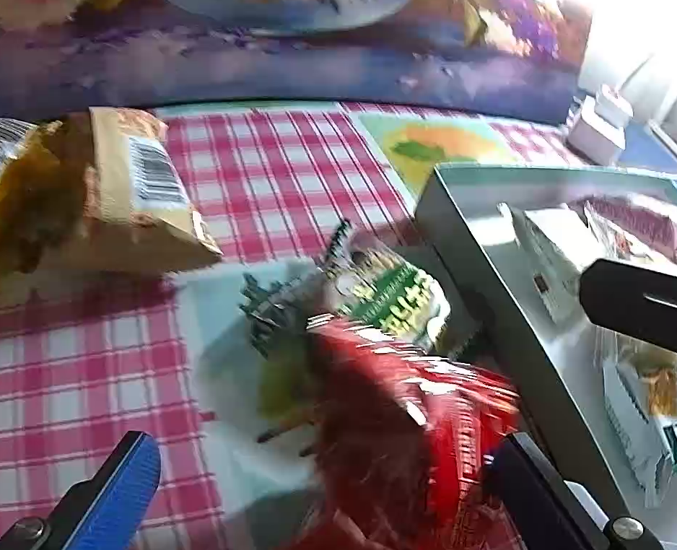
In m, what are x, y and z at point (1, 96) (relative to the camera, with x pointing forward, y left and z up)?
(0.201, 0.208, 0.119)

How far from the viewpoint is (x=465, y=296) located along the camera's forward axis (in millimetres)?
199

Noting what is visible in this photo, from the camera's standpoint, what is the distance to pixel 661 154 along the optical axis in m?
0.457

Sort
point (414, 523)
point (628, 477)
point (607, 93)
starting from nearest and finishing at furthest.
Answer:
point (414, 523) < point (628, 477) < point (607, 93)

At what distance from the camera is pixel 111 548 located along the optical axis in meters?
0.070

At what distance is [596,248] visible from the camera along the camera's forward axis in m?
0.222

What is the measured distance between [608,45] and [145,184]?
2.037 ft

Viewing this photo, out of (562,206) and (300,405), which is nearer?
(300,405)

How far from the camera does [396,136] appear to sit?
0.285m

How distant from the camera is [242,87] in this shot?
267 mm

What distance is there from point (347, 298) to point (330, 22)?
0.665 feet

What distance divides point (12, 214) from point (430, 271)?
0.198m

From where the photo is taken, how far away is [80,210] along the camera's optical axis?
0.141m

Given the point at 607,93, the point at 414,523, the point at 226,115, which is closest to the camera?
the point at 414,523

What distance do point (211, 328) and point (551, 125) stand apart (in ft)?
1.217

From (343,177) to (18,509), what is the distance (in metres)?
0.219

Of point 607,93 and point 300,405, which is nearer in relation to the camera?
point 300,405

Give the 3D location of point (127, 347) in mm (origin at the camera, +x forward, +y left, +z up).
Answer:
(150, 79, -26)

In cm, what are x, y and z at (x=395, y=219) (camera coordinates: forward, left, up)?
(22.8, -3.0, 2.9)

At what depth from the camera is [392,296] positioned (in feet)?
0.547

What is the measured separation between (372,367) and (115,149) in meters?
0.129

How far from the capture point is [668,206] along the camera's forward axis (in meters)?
0.211

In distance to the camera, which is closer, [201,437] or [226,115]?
[201,437]
